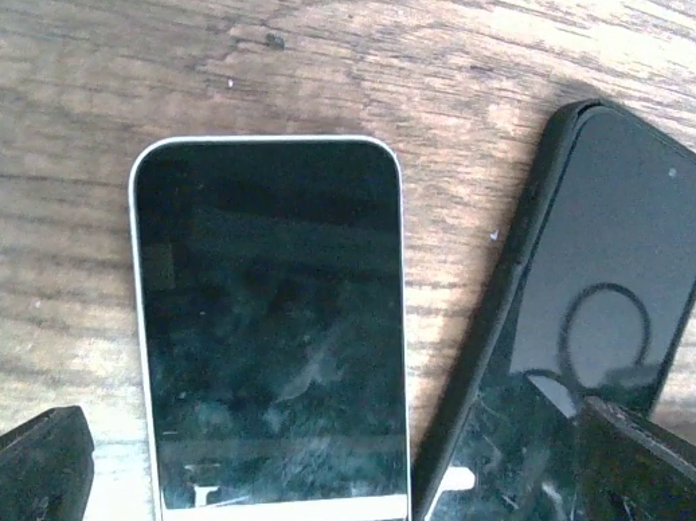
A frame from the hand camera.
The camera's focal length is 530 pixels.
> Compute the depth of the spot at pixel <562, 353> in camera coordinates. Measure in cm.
Roughly 16.9 cm from the viewpoint.
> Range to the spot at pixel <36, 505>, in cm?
It's 7.8 cm away.
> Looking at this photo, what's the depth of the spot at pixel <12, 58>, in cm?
I'd estimate 11.4 cm.
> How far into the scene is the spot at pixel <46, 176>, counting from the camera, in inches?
4.7 in from the camera.
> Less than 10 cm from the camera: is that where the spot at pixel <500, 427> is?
no
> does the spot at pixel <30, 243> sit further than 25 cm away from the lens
no
